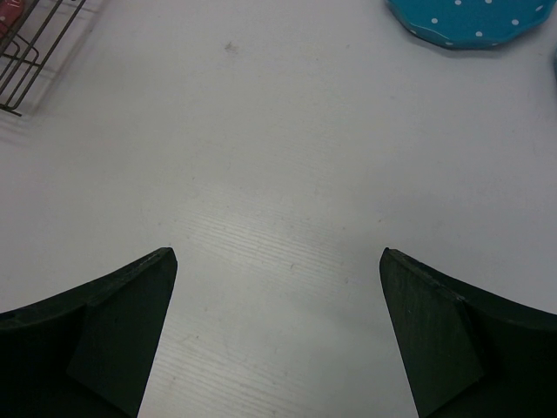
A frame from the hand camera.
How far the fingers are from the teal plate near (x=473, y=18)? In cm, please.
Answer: 39.7
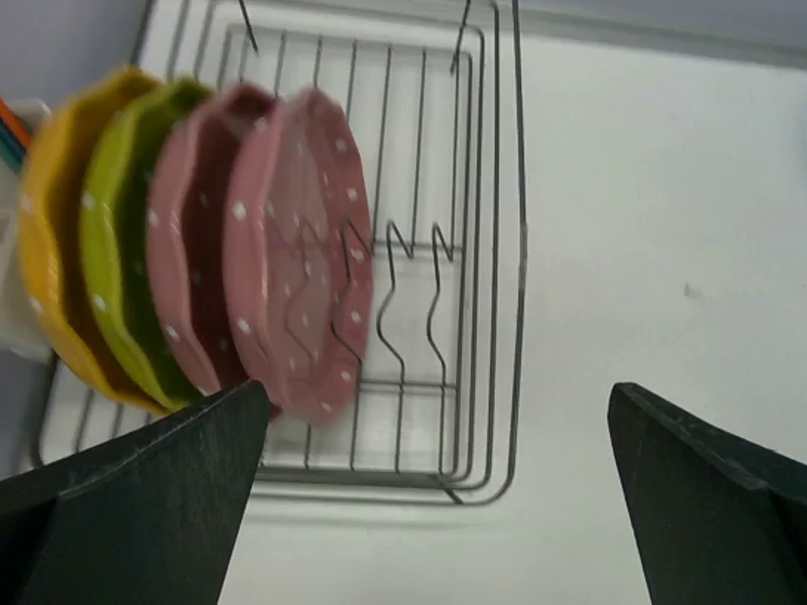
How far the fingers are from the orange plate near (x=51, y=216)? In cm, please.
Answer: 20.8
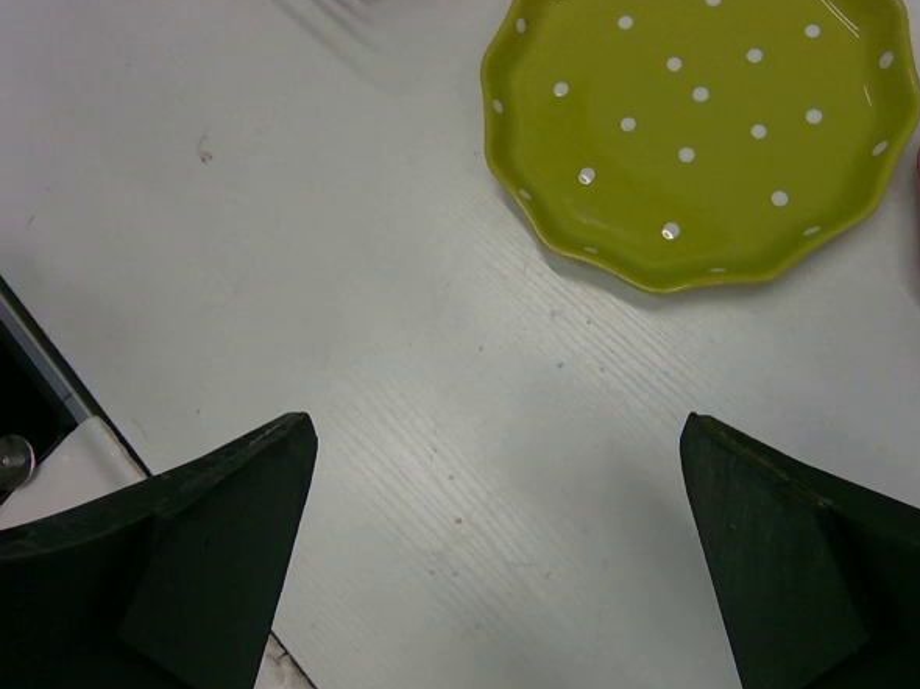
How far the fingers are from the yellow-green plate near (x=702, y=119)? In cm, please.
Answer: 21.2
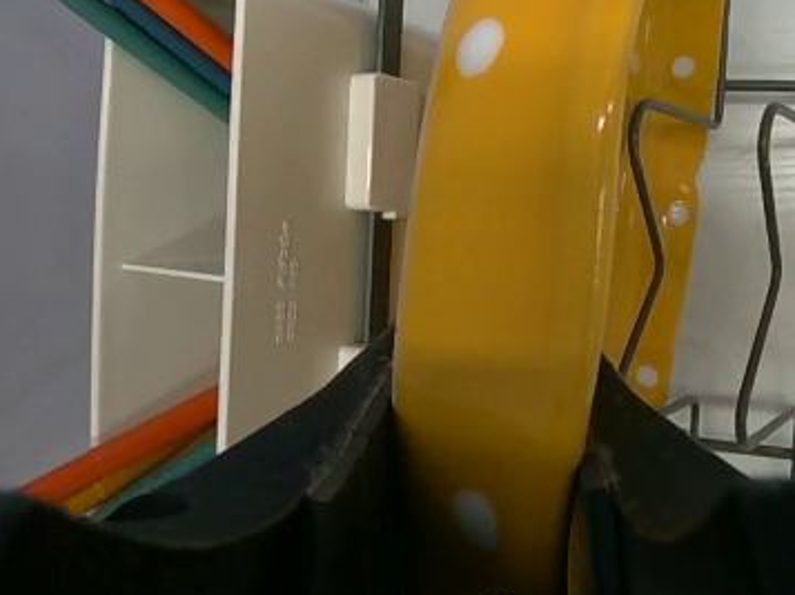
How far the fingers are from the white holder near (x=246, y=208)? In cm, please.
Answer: 5.5
